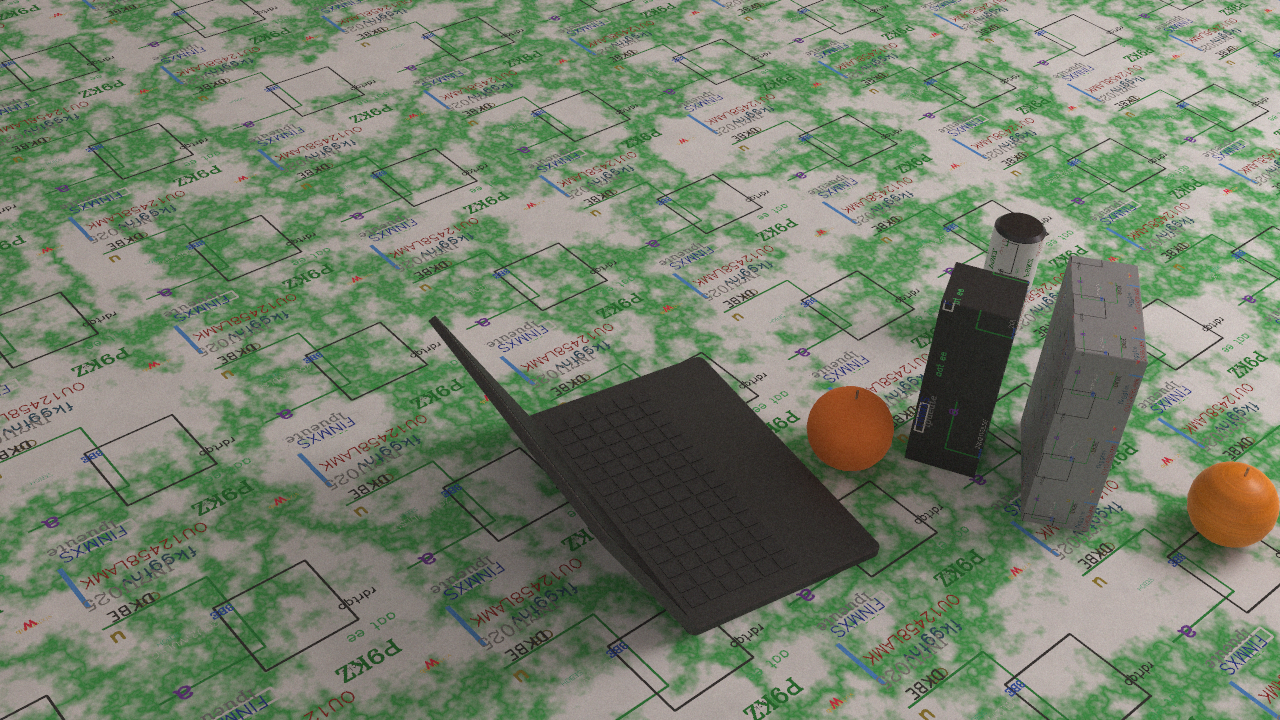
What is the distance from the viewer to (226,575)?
136.8 centimetres

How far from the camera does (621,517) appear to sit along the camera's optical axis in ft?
4.704

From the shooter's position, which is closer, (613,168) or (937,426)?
(937,426)

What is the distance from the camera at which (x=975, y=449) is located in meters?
1.499

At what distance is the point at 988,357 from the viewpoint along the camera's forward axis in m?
1.430

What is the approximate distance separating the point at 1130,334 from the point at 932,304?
378 mm

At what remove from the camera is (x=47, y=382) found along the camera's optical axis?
154.2cm

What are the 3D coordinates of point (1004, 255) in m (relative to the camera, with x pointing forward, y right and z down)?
(1.619, 0.375, -0.107)

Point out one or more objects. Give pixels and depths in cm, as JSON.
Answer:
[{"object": "laptop", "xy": [687, 489], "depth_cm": 146.8}]

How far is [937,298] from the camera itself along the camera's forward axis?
173.8 cm

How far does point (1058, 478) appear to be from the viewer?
1.440m

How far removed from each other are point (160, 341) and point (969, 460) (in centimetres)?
81.6

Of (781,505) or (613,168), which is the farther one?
(613,168)

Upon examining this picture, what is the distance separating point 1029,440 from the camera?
1.511m

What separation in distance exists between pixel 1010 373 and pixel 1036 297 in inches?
5.67

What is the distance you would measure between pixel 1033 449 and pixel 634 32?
3.084ft

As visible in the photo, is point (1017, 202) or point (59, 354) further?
point (1017, 202)

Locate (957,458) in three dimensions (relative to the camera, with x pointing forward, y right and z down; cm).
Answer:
(151.3, 30.5, 9.5)
